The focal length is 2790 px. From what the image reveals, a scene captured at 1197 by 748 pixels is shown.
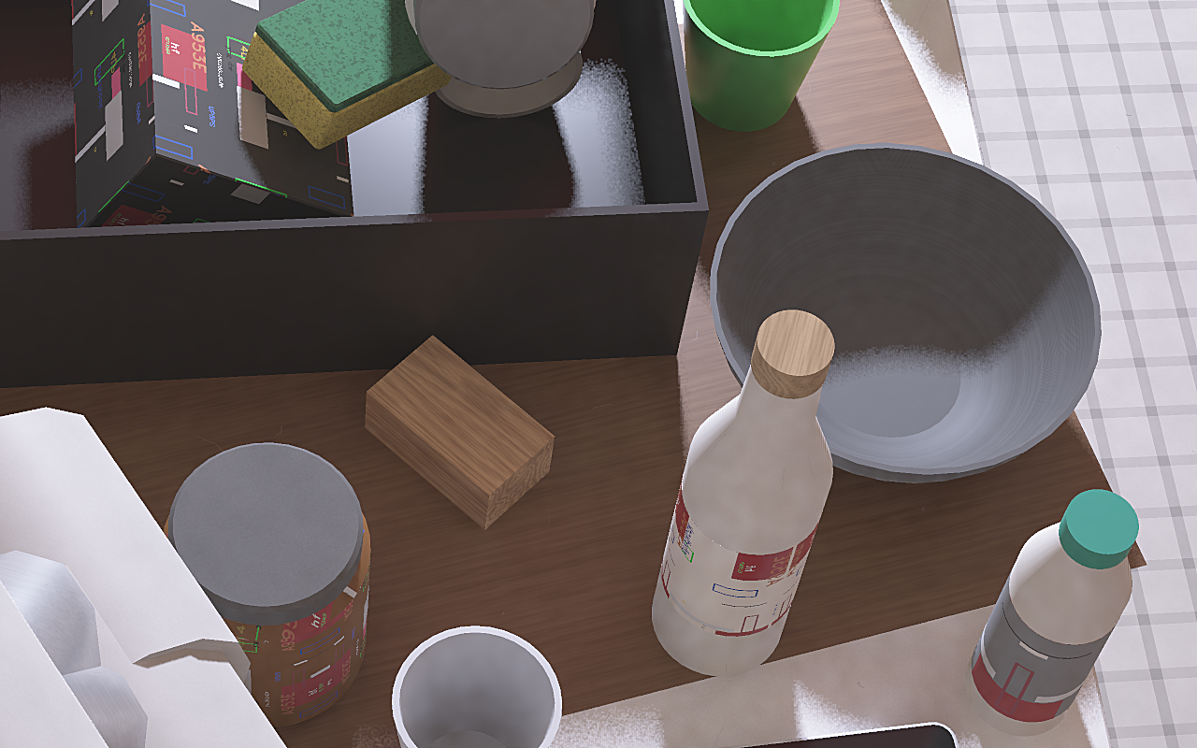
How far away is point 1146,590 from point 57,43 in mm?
956

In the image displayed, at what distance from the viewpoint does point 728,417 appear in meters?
1.117

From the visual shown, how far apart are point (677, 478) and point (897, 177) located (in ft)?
0.607

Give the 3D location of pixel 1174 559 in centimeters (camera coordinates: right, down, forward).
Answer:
(41.7, 13.4, 201.9)

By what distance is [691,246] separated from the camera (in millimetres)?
1257

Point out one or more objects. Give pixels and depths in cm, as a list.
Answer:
- sponge (340,64): 126.2 cm
- block (458,431): 126.4 cm

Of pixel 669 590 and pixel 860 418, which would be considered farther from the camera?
pixel 860 418

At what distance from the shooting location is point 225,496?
1146 mm

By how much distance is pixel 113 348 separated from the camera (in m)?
1.273

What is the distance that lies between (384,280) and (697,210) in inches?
5.66

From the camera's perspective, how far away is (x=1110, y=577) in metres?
1.141

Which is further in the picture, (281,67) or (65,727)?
(281,67)

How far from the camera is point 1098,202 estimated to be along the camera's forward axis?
85.97 inches

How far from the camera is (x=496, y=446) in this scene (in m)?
1.261

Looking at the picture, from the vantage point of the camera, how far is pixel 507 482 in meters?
1.256

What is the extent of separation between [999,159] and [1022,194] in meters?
0.881

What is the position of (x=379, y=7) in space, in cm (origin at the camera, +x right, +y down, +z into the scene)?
(-10.2, -17.0, 129.1)

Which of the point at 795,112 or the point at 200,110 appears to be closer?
the point at 200,110
